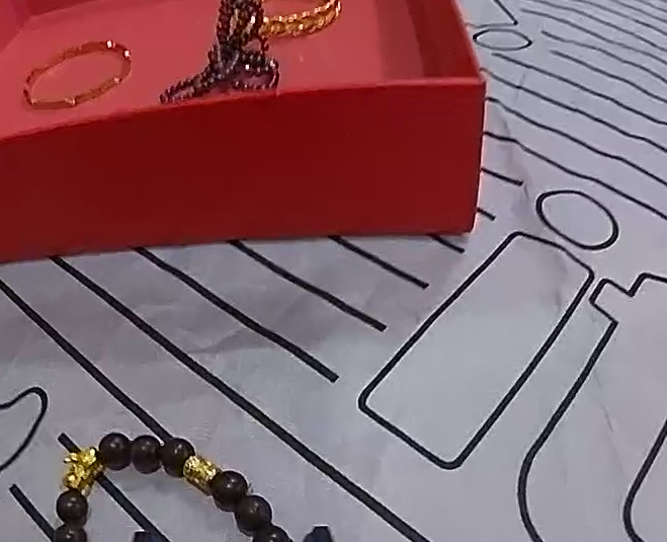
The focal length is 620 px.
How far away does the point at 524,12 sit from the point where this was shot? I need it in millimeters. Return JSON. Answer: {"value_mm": 281}
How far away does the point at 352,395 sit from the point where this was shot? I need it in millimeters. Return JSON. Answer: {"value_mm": 147}
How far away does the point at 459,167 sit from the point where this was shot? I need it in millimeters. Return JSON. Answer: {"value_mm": 158}
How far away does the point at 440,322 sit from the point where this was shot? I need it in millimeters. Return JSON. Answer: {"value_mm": 159}
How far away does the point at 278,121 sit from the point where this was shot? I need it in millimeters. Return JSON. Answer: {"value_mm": 150}
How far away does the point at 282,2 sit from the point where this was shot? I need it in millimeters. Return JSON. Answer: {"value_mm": 303}
